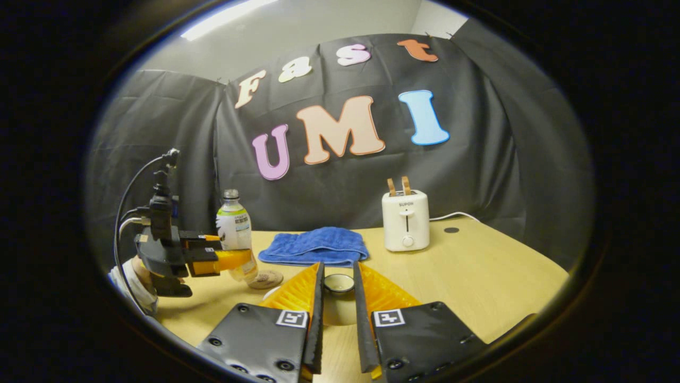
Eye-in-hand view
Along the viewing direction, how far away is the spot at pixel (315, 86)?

79.8 centimetres

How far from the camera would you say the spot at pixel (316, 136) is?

81.9 centimetres

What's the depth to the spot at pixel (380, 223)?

82.0 centimetres

